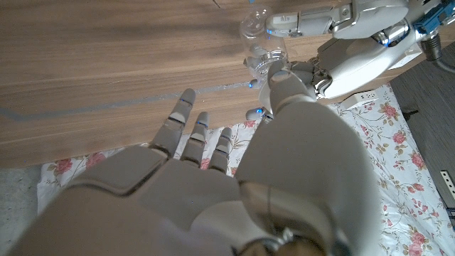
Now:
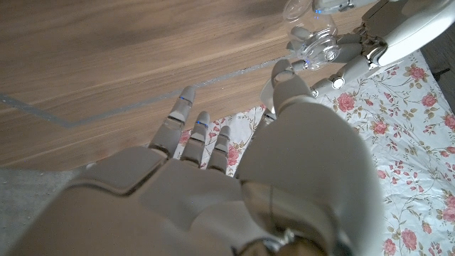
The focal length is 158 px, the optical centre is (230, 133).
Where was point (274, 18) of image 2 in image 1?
hidden
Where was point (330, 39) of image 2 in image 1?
moved
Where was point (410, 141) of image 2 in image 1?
[382, 175]
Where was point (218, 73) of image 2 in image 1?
[198, 85]
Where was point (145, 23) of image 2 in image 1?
[115, 22]
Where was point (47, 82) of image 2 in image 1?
out of view
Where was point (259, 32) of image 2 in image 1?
[241, 51]
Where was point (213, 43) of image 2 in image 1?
[193, 54]
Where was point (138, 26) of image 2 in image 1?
[107, 24]
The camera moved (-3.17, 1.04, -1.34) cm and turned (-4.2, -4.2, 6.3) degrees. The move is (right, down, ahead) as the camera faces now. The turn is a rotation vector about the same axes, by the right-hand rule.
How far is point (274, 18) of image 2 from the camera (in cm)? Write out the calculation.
Same point in image 1: hidden, so can't triangulate
Estimated depth ~ 29.9 cm
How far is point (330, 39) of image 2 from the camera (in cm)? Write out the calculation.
Same point in image 1: it moved, so can't triangulate
Estimated depth ~ 18.2 cm
